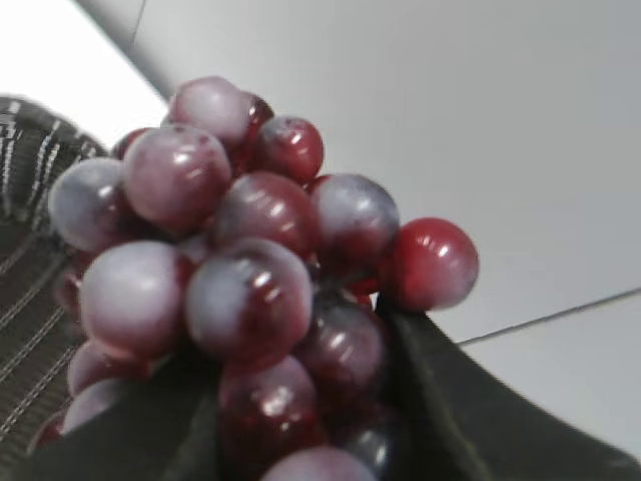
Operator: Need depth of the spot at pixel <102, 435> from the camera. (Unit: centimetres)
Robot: Roughly 6.4 centimetres.
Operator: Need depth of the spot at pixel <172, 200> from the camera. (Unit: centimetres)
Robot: Roughly 9.0 centimetres.
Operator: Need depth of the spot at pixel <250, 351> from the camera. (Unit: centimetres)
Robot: Roughly 7.7 centimetres.
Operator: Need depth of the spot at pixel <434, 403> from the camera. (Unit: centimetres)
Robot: Roughly 7.2 centimetres.
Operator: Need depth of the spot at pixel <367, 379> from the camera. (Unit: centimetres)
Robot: Roughly 9.0 centimetres.
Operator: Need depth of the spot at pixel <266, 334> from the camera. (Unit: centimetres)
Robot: Roughly 7.7 centimetres.
